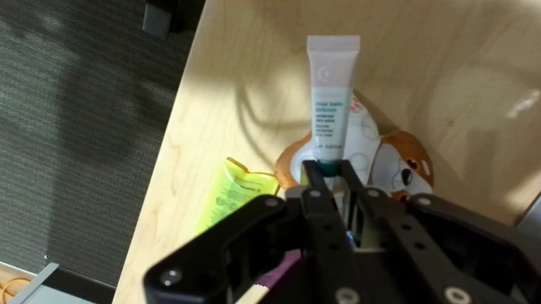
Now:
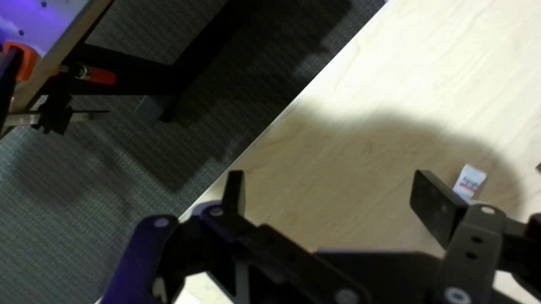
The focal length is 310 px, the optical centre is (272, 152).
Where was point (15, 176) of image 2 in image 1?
[67, 148]
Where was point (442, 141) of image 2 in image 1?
out of view
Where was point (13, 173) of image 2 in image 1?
[64, 146]
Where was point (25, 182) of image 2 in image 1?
[78, 150]
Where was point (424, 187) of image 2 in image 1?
on the gripper
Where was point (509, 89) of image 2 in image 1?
out of view
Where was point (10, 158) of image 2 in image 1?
[55, 132]
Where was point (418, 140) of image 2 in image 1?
out of view
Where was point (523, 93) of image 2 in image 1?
out of view
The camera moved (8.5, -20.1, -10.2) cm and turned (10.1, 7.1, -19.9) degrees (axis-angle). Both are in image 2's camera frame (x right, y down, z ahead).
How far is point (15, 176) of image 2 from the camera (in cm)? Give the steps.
In image 1: (67, 148)
Lens distortion: small
With the camera's turn undone = (67, 148) rotated by (-10.1, -7.1, 19.9) degrees = (15, 121)
Shift in y = 121 - 176 = -55 px
Pixels from centre = 121 - 152 = -31 px
Depth = (focal length × move down - pixels from centre × move ahead) / shift = (310 × (-20.1) - (-31) × (-10.2)) / (-55) = (-6231 - 316.2) / (-55) = -6547.2 / (-55) = 119.0 cm
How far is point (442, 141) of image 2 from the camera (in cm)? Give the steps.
In image 1: out of view, so can't triangulate
Depth ≈ 33.9 cm
